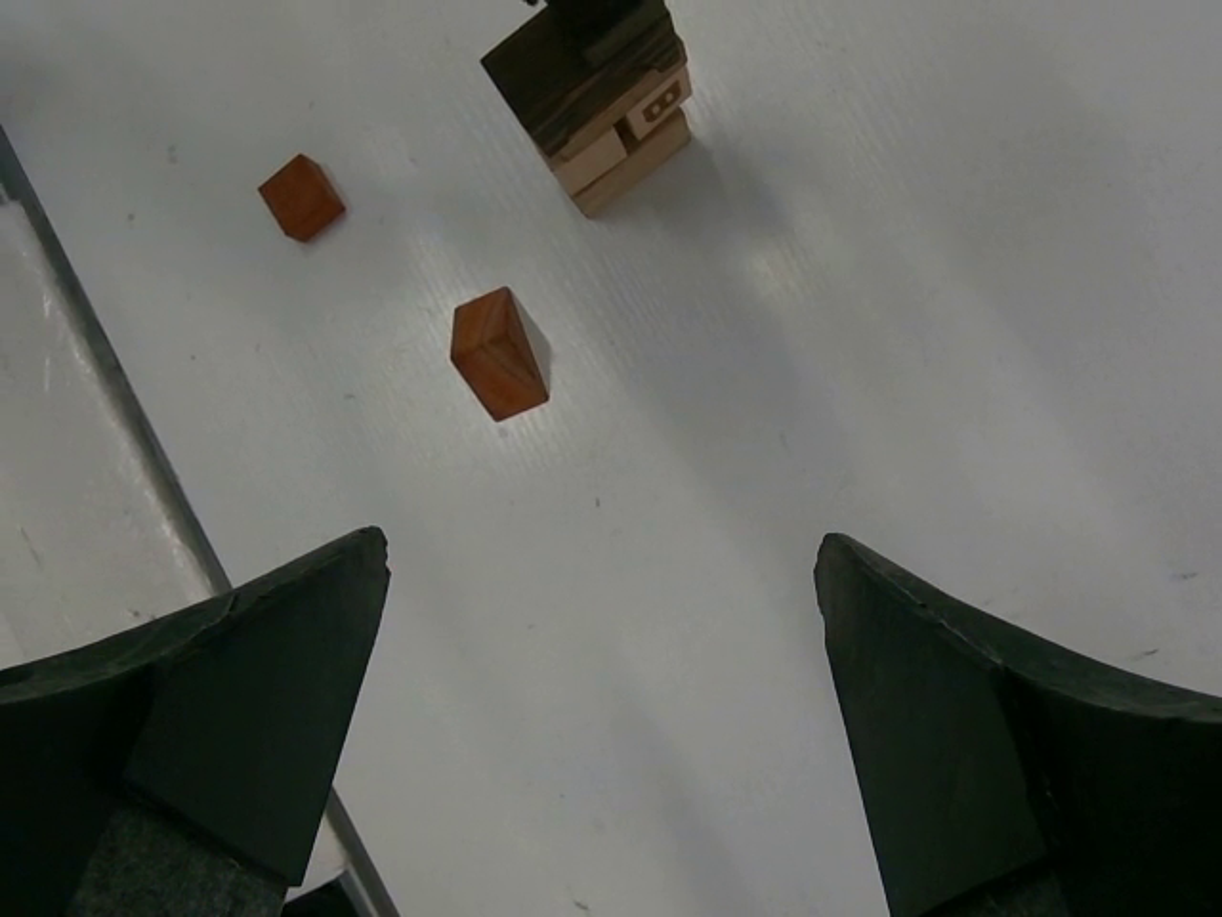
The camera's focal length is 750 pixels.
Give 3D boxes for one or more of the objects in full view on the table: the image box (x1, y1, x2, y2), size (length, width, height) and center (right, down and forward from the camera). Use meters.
reddish-brown wooden block: [451, 288, 550, 422], [0.056, 0.032, 0.029], [-0.052, -0.049, 0.346] m

